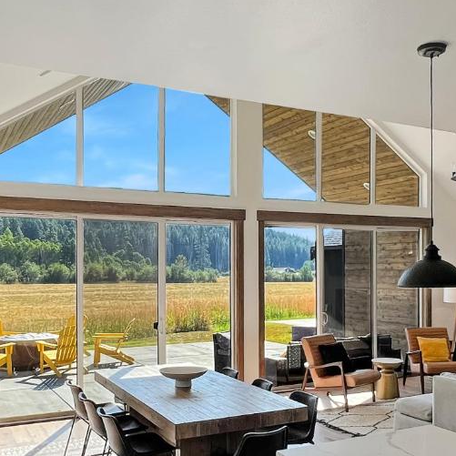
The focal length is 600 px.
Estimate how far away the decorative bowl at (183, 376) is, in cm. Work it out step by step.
Endpoints: (159, 369), (207, 371)
Real size: about 36.9 cm
Apparent size = sqrt((207 - 159)^2 + (371 - 369)^2) = 48 px
Depth = focal length * real size / apparent size = 600 * 36.9 / 48 = 461.2 cm
